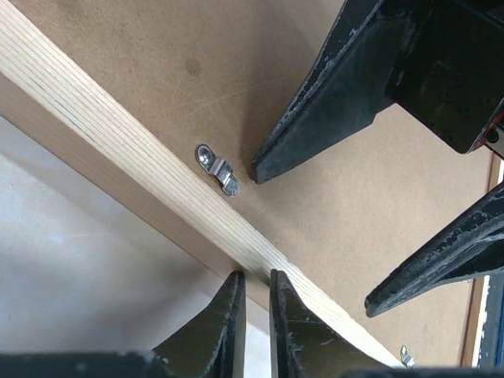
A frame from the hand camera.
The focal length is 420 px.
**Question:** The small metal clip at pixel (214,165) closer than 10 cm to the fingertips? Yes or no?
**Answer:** yes

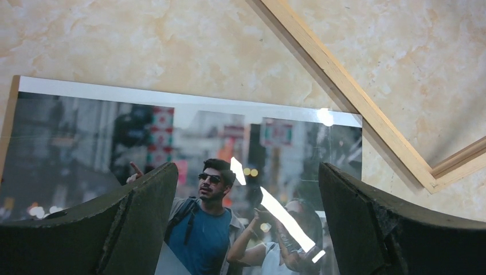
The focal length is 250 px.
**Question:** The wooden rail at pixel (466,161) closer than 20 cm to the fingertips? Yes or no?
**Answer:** no

